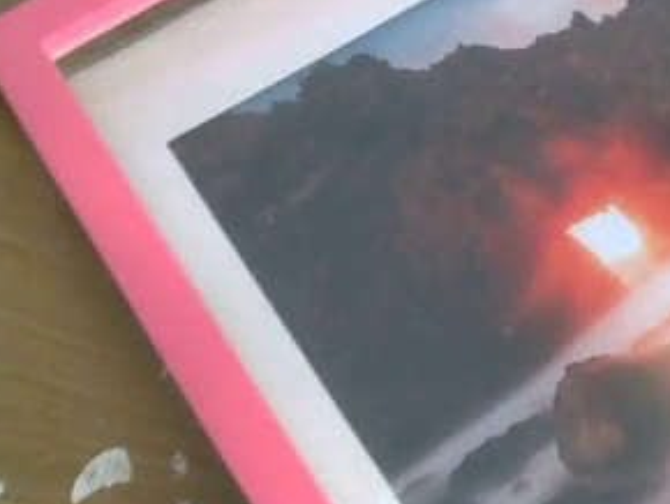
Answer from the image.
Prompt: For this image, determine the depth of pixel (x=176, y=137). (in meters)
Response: approx. 0.346 m

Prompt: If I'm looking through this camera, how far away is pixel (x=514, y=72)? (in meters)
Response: approx. 0.345 m

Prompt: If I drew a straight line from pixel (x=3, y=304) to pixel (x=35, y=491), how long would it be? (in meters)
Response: approx. 0.067 m

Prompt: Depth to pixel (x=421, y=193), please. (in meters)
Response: approx. 0.330 m

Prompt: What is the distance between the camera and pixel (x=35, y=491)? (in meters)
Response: approx. 0.312 m

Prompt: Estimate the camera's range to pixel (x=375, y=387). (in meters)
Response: approx. 0.303 m

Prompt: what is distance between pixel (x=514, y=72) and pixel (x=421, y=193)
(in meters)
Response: approx. 0.062 m

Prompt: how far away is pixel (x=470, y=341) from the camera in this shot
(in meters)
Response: approx. 0.308 m

